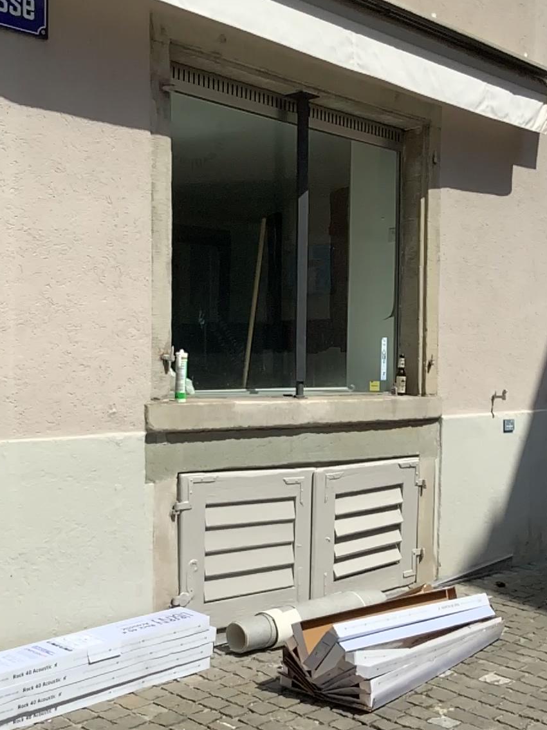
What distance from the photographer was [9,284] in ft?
13.0

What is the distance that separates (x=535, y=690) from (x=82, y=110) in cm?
298

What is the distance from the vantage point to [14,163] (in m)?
3.96

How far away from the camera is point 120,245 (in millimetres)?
4295

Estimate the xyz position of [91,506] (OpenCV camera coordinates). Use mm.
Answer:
(-742, 580, 4225)

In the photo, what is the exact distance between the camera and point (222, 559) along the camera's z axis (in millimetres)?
4805

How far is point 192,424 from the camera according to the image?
15.2ft

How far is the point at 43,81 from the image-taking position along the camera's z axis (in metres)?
4.05

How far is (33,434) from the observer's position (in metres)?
4.03

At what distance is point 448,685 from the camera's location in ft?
13.8

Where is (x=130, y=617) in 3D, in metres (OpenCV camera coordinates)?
(-0.60, 1.06, 4.32)

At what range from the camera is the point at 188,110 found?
4873 millimetres

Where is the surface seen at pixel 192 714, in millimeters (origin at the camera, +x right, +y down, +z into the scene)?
(-303, 1313, 3841)
